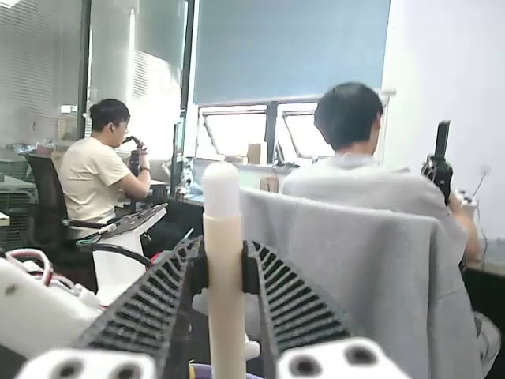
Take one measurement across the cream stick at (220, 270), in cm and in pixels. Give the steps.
Physical span ≈ 1.2 cm
Edge pixels: (209, 271), (240, 270)
Span in pixels = √((240 − 209)² + (271 − 270)²) = 31 px
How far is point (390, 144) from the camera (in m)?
2.324
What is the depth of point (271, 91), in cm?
307.3
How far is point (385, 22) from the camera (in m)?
2.384
